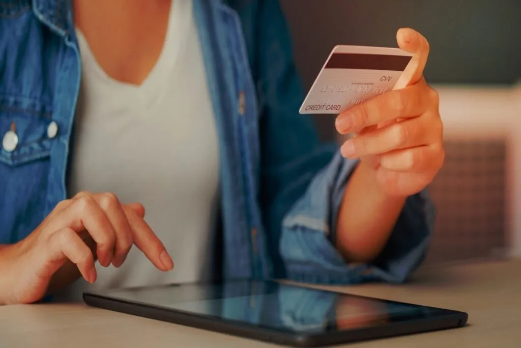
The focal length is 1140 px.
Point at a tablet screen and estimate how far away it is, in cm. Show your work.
Location: (278, 304)
Edge pixels: (100, 294), (441, 312)
Size in the image = √((441 - 100)² + (312 - 294)²) = 341 px
Actual size ≈ 24.2 cm
Depth = focal length × actual size / size in the image = 1140 × 24.2 / 341 = 80.9 cm
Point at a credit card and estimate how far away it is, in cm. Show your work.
Location: (354, 77)
Edge pixels: (300, 107), (410, 53)
Size in the image = √((410 - 300)² + (107 - 53)²) = 123 px
Actual size ≈ 9.0 cm
Depth = focal length × actual size / size in the image = 1140 × 9.0 / 123 = 83.4 cm
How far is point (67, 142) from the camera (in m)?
1.042
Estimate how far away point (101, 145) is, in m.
1.093
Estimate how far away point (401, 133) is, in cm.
88.3
